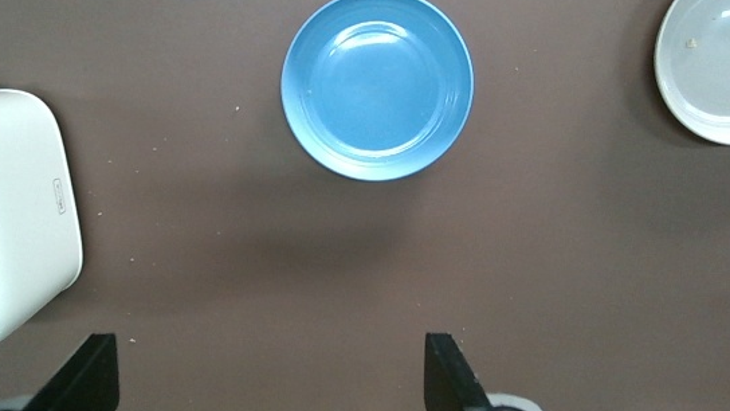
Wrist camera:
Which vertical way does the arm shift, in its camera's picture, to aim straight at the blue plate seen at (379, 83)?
Up.
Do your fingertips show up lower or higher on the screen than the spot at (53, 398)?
Higher.
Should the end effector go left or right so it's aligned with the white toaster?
Left.
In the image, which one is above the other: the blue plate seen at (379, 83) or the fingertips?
The blue plate seen at (379, 83).
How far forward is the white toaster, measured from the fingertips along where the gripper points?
288 mm.
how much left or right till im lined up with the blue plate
Right by 87 mm.
